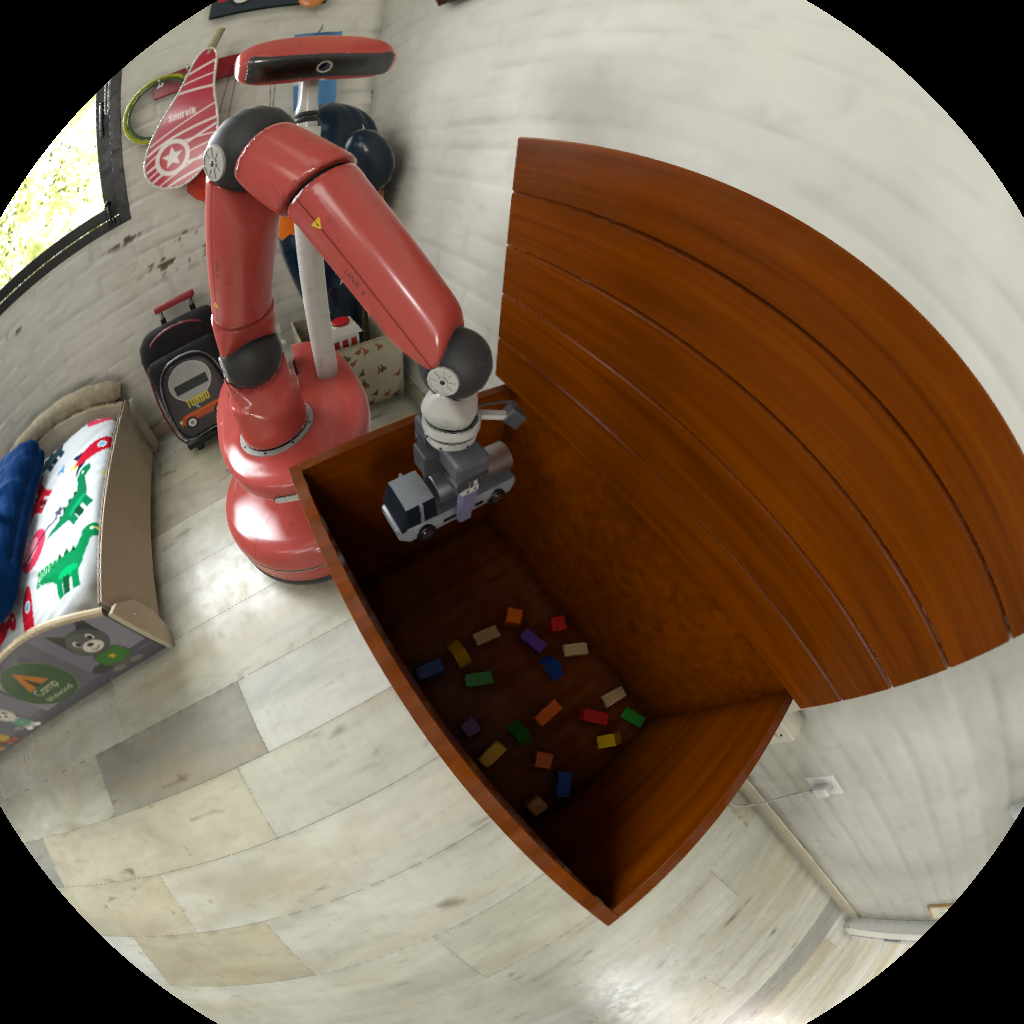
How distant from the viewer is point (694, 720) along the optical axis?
1.778ft

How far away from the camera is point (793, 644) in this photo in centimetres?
31.5

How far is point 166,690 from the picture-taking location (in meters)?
0.54

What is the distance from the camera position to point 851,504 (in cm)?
20.8

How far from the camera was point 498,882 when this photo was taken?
48.1 cm

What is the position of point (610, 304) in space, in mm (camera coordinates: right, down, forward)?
(106, -223, 328)

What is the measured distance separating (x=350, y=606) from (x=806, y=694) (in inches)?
23.15

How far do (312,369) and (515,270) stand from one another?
1.866 feet

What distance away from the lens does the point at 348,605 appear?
35.9 centimetres

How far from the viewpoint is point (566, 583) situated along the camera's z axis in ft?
2.54

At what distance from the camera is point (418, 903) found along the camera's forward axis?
0.42m

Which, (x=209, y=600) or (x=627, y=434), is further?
(x=209, y=600)

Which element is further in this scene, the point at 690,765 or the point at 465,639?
the point at 465,639

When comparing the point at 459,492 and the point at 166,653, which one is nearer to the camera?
the point at 459,492

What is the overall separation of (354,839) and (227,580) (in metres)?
0.74

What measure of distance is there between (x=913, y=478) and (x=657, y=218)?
1.007 ft

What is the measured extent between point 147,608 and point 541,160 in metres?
1.22

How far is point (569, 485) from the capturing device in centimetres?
61.3

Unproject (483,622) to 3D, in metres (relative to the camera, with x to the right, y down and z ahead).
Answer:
(-0.066, 0.257, 0.800)

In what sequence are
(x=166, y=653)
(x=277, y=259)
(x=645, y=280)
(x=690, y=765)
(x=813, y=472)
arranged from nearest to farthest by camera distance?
(x=813, y=472) → (x=645, y=280) → (x=690, y=765) → (x=166, y=653) → (x=277, y=259)

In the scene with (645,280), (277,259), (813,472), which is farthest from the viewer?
(277,259)

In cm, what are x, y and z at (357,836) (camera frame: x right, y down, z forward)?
(-33.9, 71.2, 49.6)

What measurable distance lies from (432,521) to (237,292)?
419mm
